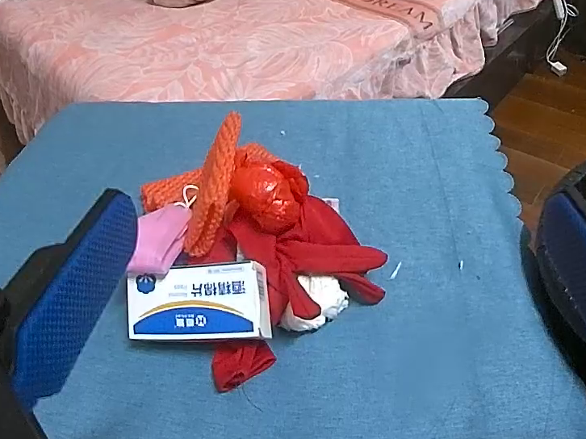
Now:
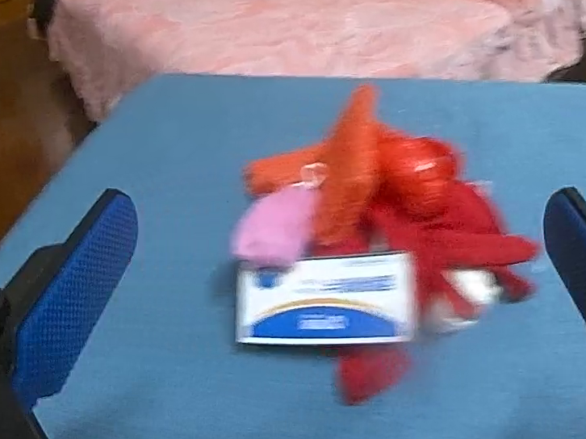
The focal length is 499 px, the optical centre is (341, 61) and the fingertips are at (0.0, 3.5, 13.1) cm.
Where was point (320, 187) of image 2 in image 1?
[192, 206]
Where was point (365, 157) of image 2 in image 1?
[223, 181]
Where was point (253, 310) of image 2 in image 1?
[136, 311]
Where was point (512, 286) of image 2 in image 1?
[363, 290]
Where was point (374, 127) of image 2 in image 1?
[239, 152]
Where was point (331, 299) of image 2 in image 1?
[196, 301]
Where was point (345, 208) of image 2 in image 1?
[206, 225]
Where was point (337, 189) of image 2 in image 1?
[202, 208]
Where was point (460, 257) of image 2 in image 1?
[308, 265]
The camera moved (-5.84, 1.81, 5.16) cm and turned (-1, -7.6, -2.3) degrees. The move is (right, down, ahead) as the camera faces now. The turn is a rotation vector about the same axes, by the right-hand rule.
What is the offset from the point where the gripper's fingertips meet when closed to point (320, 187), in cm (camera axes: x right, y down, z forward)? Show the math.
Same point in image 1: (192, 206)
Lens distortion: too large to triangulate
Depth by eye: about 34.4 cm
Right of the camera: about -1.5 cm
Down from the camera: about 8.9 cm
Offset = (right, down, depth) - fingertips = (-1.5, 8.9, 34.4) - (0.0, 3.5, 13.1) = (-1.5, 5.4, 21.3) cm
Between the fingers? no
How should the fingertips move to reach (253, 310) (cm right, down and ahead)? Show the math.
Same point in image 1: (136, 311)
Lens distortion: too large to triangulate
Depth by eye: about 27.2 cm
Right of the camera: about -5.4 cm
Down from the camera: about 15.1 cm
Offset = (right, down, depth) - fingertips = (-5.4, 15.1, 27.2) - (0.0, 3.5, 13.1) = (-5.4, 11.6, 14.1) cm
Between the fingers? no
